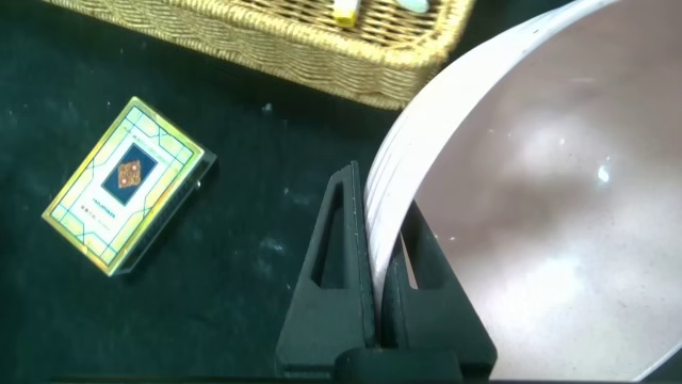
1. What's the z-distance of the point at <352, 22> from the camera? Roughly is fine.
8 in
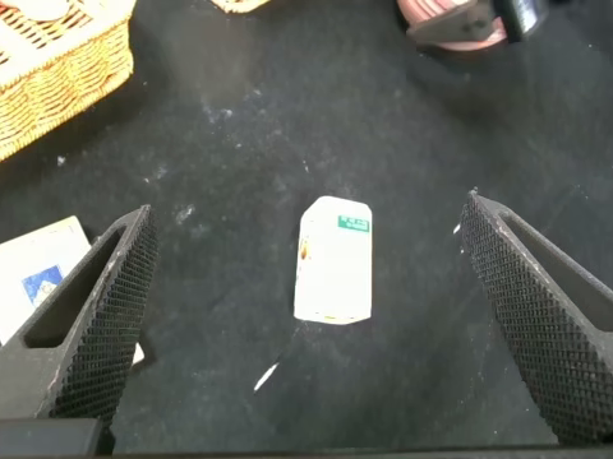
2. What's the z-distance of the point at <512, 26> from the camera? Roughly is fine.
12 in
